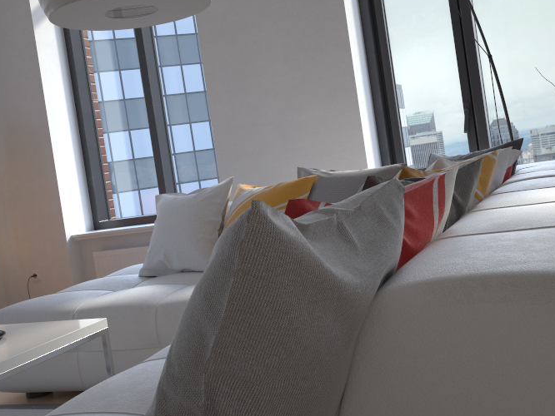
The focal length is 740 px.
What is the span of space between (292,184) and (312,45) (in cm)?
136

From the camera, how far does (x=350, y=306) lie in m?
0.83

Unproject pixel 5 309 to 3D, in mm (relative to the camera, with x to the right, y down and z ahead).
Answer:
(-1223, 458, 3325)

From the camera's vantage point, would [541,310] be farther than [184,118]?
No

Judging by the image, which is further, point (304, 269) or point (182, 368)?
point (182, 368)

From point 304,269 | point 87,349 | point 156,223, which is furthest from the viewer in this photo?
point 156,223

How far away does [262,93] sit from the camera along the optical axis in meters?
4.66

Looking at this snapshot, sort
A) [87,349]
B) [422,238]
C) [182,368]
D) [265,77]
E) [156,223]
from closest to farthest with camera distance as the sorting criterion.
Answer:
[182,368], [422,238], [87,349], [156,223], [265,77]

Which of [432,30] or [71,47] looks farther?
[71,47]

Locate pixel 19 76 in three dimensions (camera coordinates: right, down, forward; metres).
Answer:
(-1.88, -0.96, 5.36)

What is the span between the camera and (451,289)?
86cm

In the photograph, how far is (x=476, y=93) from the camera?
4502 millimetres

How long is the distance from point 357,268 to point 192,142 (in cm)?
462

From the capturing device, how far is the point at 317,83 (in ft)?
14.8

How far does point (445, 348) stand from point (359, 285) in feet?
0.42

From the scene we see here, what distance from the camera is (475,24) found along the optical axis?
15.0 feet

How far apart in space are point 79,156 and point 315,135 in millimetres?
2027

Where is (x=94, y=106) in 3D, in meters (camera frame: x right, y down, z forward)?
(-1.42, -0.78, 5.70)

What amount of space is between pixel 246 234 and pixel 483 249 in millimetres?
440

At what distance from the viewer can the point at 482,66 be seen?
15.1 feet

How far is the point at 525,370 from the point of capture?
0.83 metres

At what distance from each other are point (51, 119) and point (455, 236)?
458cm

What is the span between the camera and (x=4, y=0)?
5.34 m
